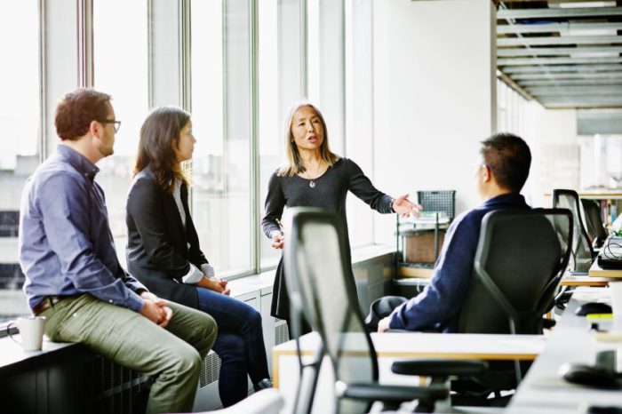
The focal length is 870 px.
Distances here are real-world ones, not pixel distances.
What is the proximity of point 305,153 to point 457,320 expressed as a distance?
185 centimetres

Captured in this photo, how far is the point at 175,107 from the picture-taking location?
399 cm

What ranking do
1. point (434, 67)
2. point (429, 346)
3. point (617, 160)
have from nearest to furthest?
point (429, 346) → point (434, 67) → point (617, 160)

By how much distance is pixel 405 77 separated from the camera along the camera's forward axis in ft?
29.3

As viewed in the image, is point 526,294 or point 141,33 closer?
point 526,294

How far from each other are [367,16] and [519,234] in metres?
6.50

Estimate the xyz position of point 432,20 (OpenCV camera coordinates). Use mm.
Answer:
(1229, -1887, 8867)

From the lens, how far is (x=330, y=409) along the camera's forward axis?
270 centimetres

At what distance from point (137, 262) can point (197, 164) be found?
5.71ft

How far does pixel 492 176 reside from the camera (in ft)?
10.2

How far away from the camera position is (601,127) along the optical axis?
26938 mm

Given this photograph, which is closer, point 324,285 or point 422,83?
point 324,285

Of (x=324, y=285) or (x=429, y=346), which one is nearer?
(x=324, y=285)

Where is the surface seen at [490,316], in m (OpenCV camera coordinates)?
(0.60, 0.37, 2.92)

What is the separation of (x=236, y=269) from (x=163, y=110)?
2.31 metres

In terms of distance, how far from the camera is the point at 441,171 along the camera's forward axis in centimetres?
887

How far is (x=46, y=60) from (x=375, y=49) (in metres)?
5.66

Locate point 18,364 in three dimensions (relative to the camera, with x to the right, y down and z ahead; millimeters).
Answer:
(-1009, 543, 3014)

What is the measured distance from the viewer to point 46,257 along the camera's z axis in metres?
3.18

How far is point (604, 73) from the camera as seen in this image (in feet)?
54.3

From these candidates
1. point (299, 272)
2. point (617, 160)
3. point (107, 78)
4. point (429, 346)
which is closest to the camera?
point (299, 272)

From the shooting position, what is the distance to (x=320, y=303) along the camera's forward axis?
2.17 m

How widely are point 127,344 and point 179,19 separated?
2.54 m
